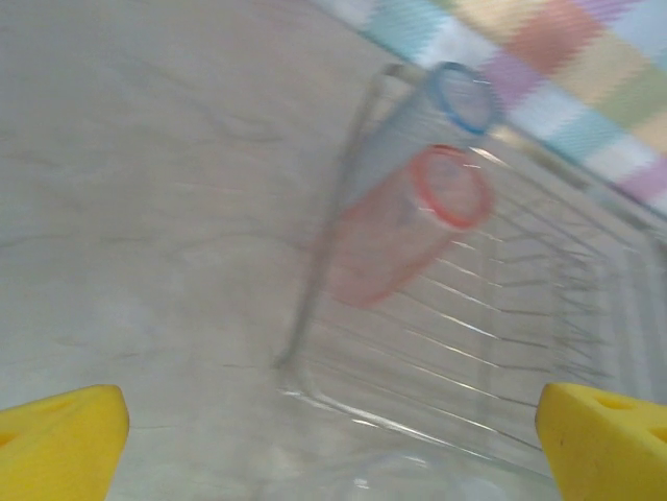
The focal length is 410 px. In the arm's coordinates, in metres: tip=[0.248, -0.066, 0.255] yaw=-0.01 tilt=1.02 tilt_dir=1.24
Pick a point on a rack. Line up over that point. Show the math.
Rack: pixel (500, 346)
Spot straight below the gripper: (172, 447)
Offset right in the image ≈ 0.326 m
Offset up in the image ≈ 0.105 m
Image right, in the arm's axes = (cos(yaw), sin(yaw)) = (cos(-0.01), sin(-0.01)) = (1.000, -0.010)
Image up, in the arm's axes = (-sin(yaw), cos(yaw)) = (0.010, 1.000)
Move = offset right · image right + offset up · image up = 0.326 · (1.000, -0.010) + 0.105 · (0.010, 1.000) = (0.327, 0.102) m
Target = tip + move = (0.248, -0.066) + (0.327, 0.102) = (0.575, 0.036) m
Distance to move = √(0.327² + 0.102²) = 0.343 m
Lined up before moving (within 0.02 m)? 0.343 ≥ 0.02, so no
